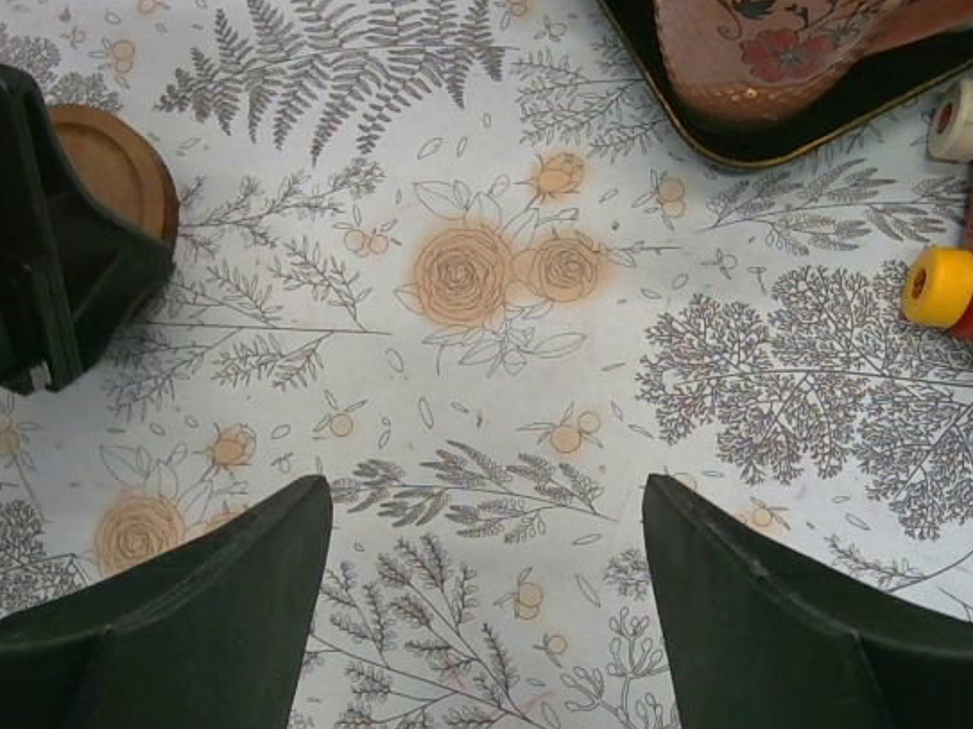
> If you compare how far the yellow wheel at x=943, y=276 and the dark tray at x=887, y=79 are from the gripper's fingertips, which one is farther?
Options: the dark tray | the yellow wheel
the dark tray
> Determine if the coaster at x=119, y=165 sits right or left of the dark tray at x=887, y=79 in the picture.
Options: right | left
left
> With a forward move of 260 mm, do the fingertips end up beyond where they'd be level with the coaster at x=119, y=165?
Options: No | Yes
Yes
